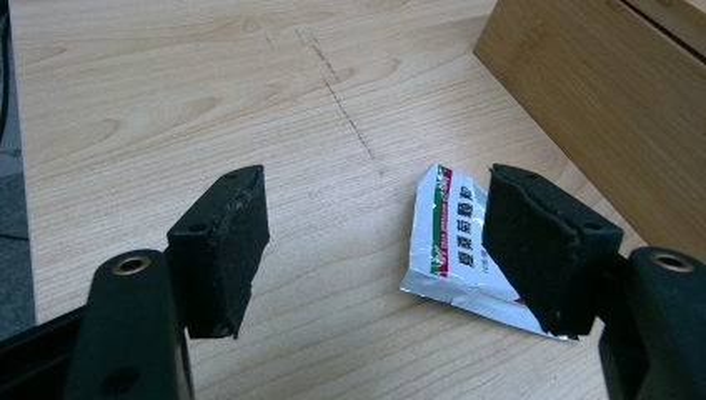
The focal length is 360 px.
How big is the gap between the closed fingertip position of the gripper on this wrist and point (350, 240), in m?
0.063

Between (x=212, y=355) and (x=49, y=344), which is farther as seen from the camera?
(x=212, y=355)

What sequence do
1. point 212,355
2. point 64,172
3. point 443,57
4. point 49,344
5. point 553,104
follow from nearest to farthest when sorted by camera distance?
point 49,344 → point 212,355 → point 64,172 → point 553,104 → point 443,57

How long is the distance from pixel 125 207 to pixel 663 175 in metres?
0.250

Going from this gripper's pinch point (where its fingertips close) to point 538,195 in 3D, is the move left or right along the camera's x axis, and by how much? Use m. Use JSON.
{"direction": "right", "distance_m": 0.040}

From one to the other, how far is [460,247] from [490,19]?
0.529 feet

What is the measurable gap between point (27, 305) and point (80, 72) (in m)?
0.753

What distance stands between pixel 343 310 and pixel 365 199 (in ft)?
0.182

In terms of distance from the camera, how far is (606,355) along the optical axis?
6.9cm

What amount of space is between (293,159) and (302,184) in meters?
0.016

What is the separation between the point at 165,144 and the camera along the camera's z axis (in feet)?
0.583

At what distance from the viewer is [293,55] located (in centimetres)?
22.4

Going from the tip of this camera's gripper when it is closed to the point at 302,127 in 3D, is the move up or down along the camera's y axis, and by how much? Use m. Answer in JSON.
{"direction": "up", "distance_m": 0.035}

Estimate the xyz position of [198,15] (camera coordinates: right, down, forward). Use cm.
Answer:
(-9.9, -11.8, 23.0)

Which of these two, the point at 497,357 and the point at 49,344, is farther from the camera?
the point at 497,357

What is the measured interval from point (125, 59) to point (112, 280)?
185mm

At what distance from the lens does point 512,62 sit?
0.226 m

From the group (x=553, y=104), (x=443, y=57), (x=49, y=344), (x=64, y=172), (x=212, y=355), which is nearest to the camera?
(x=49, y=344)

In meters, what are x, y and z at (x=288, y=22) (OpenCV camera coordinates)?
(-0.043, -0.119, 0.241)

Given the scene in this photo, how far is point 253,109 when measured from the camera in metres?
0.197

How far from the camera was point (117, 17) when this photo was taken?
21.8cm

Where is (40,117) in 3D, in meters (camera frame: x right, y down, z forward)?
(-0.153, -0.041, 0.175)

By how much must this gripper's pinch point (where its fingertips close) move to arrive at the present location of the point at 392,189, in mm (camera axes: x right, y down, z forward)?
(15, -1, 76)

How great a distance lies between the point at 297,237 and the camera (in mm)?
163

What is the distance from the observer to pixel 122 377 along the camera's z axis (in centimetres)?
4.9

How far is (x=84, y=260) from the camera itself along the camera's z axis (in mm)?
144

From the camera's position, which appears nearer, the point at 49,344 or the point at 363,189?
the point at 49,344
